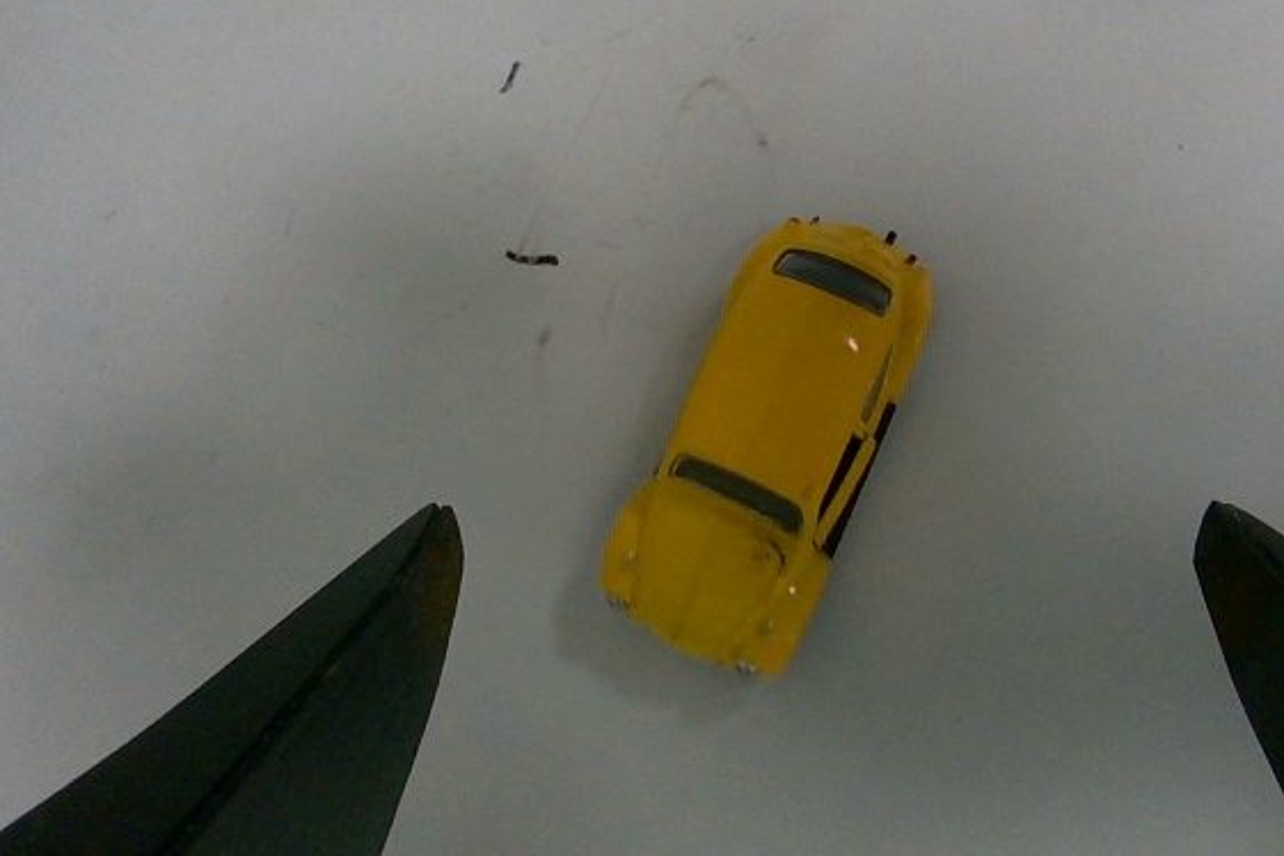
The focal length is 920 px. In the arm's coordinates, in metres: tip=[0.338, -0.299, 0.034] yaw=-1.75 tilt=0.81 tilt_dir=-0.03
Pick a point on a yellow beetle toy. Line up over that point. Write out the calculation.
Yellow beetle toy: pixel (777, 440)
Where the gripper would land: (830, 541)
Gap right in the image ~ -0.009 m
Gap up in the image ~ 0.019 m
Image right, in the arm's axes = (cos(yaw), sin(yaw)) = (cos(-1.75), sin(-1.75)) = (-0.178, -0.984)
Image up, in the arm's axes = (-sin(yaw), cos(yaw)) = (0.984, -0.178)
Move = gap right * image right + gap up * image up = -0.009 * (-0.178, -0.984) + 0.019 * (0.984, -0.178) = (0.020, 0.005) m
Target = tip + move = (0.338, -0.299) + (0.020, 0.005) = (0.358, -0.294) m
Length of the move = sqrt(0.020**2 + 0.005**2) = 0.021 m
Lined up before the move (within 0.02 m)? 0.021 >= 0.02, so no
